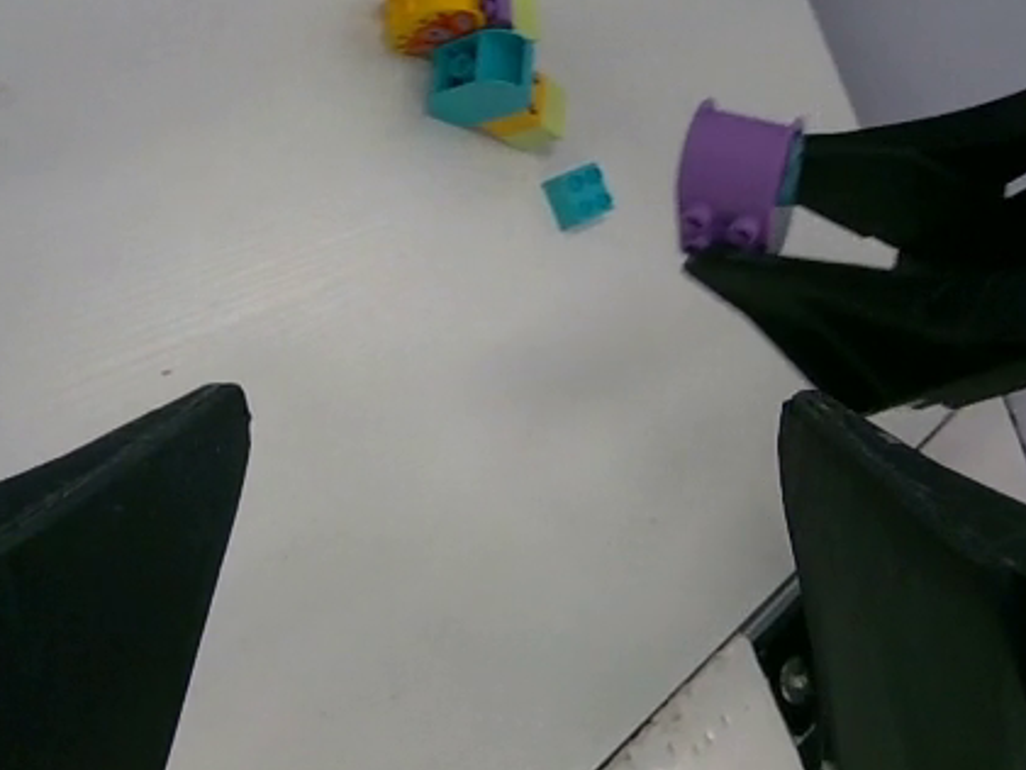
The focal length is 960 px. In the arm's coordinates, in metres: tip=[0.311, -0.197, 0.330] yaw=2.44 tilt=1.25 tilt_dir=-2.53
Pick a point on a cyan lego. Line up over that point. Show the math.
Cyan lego: at (483, 74)
Going straight down, the gripper lands at: (72, 505)
Error right in the picture ≈ 0.159 m
Error up in the picture ≈ 0.226 m
Picture right, in the arm's axes = (cos(yaw), sin(yaw)) = (cos(2.44), sin(2.44)) = (-0.764, 0.645)
Picture up, in the arm's axes = (-sin(yaw), cos(yaw)) = (-0.645, -0.764)
Move = error right × picture right + error up × picture up = 0.159 × (-0.764, 0.645) + 0.226 × (-0.645, -0.764) = (-0.267, -0.070) m
Goal = tip + move = (0.311, -0.197) + (-0.267, -0.070) = (0.044, -0.267) m
Length of the move = √((-0.267)² + (-0.070)²) = 0.276 m
Lined up already (within 0.02 m)? 0.276 ≥ 0.02, so no
